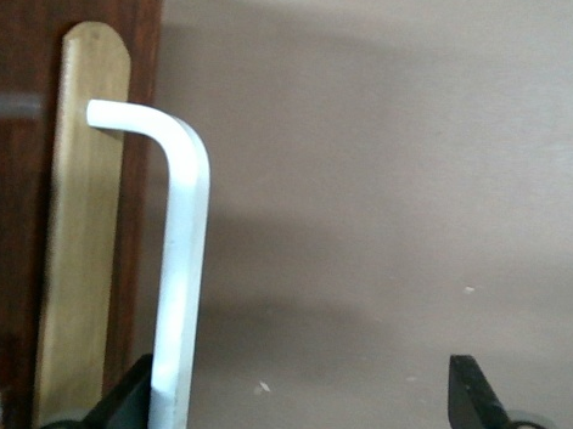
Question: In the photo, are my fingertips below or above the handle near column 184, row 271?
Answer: Below.

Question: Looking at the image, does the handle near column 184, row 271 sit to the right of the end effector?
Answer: No.

